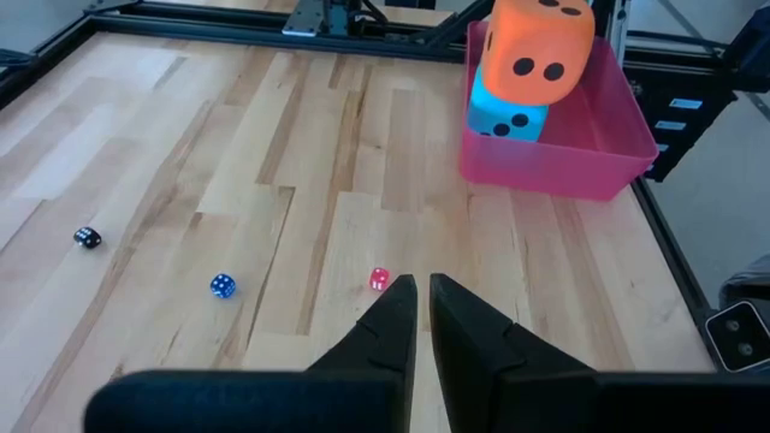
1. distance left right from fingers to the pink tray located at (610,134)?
right: 249 mm
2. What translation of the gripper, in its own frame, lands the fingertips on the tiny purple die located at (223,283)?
left: 143 mm; down: 98 mm; forward: 177 mm
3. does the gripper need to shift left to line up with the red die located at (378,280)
yes
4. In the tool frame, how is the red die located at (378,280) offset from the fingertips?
left: 19 mm; down: 105 mm; forward: 195 mm
